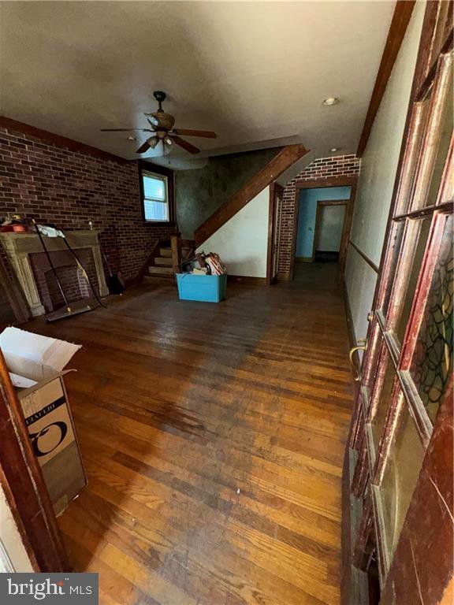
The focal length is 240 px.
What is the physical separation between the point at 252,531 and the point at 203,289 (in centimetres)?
318

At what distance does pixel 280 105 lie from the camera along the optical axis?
2.81 m

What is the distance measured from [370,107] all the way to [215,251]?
10.7ft

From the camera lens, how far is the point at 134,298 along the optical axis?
433 centimetres

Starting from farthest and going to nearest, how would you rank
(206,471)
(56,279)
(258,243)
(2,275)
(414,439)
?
(258,243)
(56,279)
(2,275)
(206,471)
(414,439)

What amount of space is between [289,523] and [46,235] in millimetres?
4268

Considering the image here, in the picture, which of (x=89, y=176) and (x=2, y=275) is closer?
(x=2, y=275)

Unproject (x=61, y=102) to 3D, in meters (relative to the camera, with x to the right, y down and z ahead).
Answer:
(-1.86, -2.24, 2.75)

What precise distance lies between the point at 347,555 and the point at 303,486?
357 mm

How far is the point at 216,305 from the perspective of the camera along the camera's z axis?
3863mm

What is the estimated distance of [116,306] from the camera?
394 cm

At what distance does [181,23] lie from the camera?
170cm

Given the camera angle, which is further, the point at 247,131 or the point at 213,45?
the point at 247,131

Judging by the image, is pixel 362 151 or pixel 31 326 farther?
pixel 362 151

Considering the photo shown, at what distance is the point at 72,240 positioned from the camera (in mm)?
3945

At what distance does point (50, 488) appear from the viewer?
1088mm

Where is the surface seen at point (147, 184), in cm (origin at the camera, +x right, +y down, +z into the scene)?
(-189, -281, 584)

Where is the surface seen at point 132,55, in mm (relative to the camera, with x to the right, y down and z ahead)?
(-778, -2041, 2021)

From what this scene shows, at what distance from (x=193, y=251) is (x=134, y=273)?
144 centimetres

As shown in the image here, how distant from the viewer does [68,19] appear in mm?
1662

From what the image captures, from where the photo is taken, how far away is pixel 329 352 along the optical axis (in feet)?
8.13

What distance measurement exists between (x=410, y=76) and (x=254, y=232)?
11.2ft

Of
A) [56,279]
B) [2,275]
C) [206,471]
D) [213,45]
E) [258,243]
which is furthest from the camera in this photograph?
[258,243]
